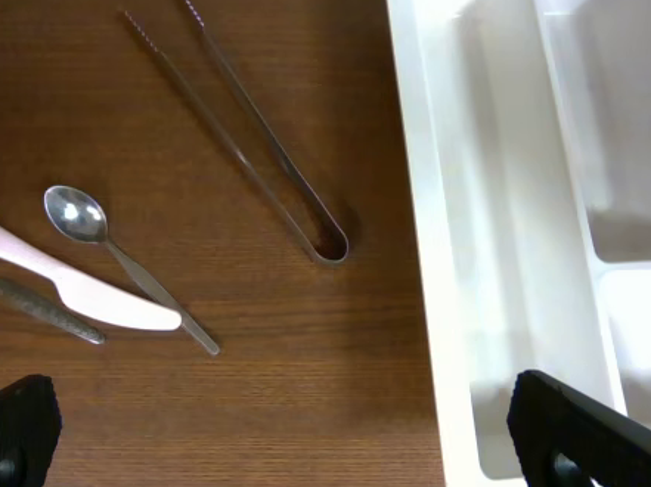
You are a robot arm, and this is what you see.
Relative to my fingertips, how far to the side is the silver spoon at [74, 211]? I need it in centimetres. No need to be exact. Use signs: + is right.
-13

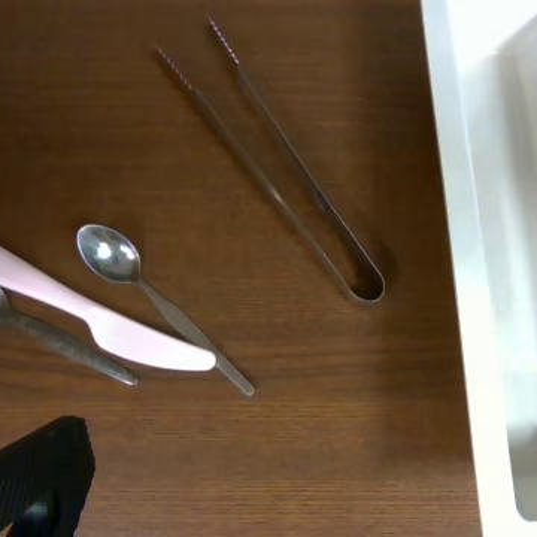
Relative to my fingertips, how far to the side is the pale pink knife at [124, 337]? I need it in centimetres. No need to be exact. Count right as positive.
-12

